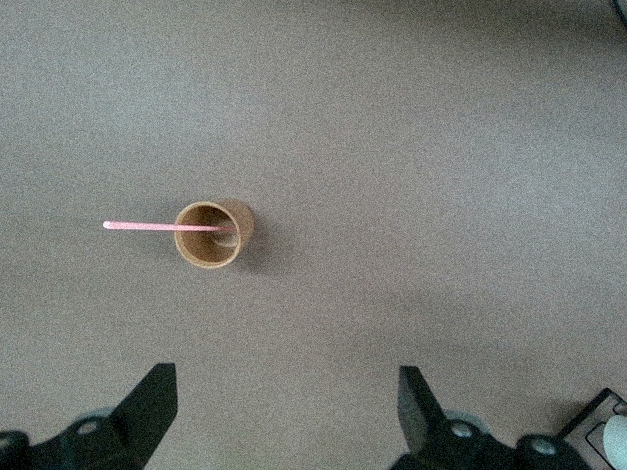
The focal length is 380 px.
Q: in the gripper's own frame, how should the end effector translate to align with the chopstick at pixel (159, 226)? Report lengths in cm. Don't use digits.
Left by sixteen centimetres, up by four centimetres.
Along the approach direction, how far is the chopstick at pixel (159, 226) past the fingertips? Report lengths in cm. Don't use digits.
Twenty-six centimetres.
